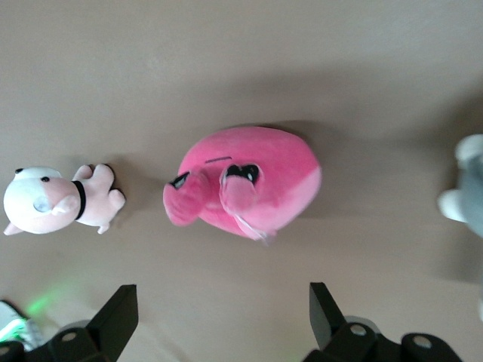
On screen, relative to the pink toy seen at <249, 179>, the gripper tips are lower.
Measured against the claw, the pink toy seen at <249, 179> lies right.
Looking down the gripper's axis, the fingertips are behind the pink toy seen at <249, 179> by 118 millimeters.
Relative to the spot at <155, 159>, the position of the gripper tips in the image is lower.
